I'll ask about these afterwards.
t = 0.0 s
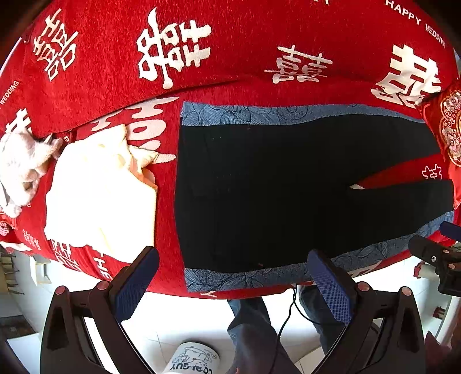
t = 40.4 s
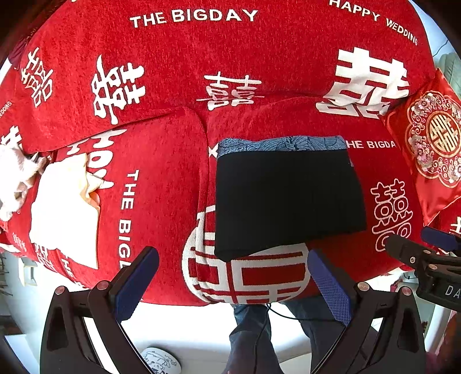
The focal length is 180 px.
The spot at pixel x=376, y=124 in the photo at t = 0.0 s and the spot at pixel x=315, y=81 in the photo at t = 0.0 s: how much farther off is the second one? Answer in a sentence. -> Measured from the camera, the spot at pixel x=315, y=81 in the photo at t = 0.0 s sits behind the spot at pixel x=376, y=124 in the photo at t = 0.0 s by 0.087 m.
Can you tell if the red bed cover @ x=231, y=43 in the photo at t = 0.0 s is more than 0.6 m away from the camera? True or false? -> false
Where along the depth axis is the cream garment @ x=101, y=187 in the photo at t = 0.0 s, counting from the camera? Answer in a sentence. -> The cream garment @ x=101, y=187 in the photo at t = 0.0 s appears at a camera distance of 0.339 m.
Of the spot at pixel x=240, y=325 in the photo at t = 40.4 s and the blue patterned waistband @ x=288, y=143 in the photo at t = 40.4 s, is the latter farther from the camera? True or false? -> false
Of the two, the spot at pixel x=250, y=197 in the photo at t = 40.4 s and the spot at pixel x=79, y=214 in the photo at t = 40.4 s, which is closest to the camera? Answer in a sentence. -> Between the spot at pixel x=250, y=197 in the photo at t = 40.4 s and the spot at pixel x=79, y=214 in the photo at t = 40.4 s, the lens is nearest to the spot at pixel x=250, y=197 in the photo at t = 40.4 s.
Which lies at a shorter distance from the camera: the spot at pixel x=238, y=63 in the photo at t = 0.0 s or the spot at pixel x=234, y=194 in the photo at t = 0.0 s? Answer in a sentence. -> Of the spot at pixel x=238, y=63 in the photo at t = 0.0 s and the spot at pixel x=234, y=194 in the photo at t = 0.0 s, the lower depth value goes to the spot at pixel x=234, y=194 in the photo at t = 0.0 s.
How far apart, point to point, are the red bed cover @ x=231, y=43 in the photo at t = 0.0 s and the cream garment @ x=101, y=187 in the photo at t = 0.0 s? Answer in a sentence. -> Taking depth into account, the red bed cover @ x=231, y=43 in the photo at t = 0.0 s and the cream garment @ x=101, y=187 in the photo at t = 0.0 s are 0.456 m apart.
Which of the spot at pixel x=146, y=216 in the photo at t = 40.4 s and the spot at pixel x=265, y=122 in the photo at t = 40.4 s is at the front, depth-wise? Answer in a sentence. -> For the spot at pixel x=146, y=216 in the photo at t = 40.4 s versus the spot at pixel x=265, y=122 in the photo at t = 40.4 s, closer to the camera is the spot at pixel x=146, y=216 in the photo at t = 40.4 s.
